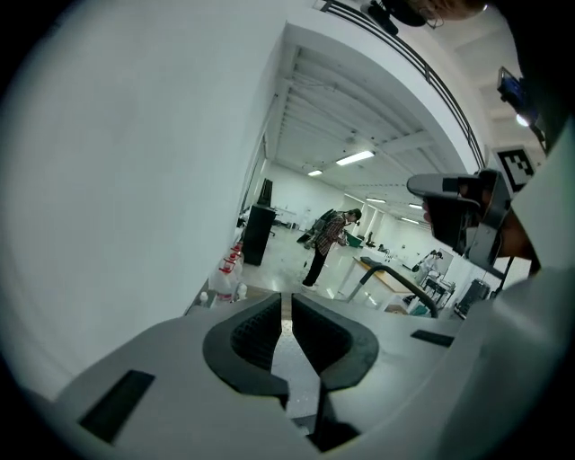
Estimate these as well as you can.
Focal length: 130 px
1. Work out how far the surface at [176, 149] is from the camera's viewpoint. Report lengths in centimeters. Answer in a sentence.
Measured from the camera, the surface at [176, 149] is 34.2 cm away.
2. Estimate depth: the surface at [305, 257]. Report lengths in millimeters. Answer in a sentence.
The surface at [305, 257] is at a depth of 3505 mm.
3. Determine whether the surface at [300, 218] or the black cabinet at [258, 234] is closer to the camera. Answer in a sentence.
Of the surface at [300, 218] and the black cabinet at [258, 234], the one in front from the camera's view is the black cabinet at [258, 234].
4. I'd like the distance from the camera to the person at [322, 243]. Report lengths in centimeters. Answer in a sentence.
From where the picture was taken, the person at [322, 243] is about 211.0 cm away.
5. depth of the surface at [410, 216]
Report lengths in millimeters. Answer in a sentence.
The depth of the surface at [410, 216] is 4421 mm.
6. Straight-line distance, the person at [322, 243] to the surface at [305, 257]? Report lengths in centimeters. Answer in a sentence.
The distance separating the person at [322, 243] and the surface at [305, 257] is roughly 148.7 cm.
